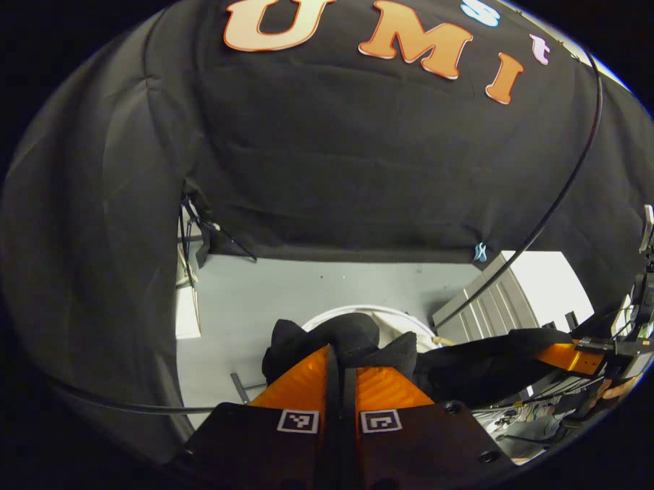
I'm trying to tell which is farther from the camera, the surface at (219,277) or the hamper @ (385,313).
the surface at (219,277)

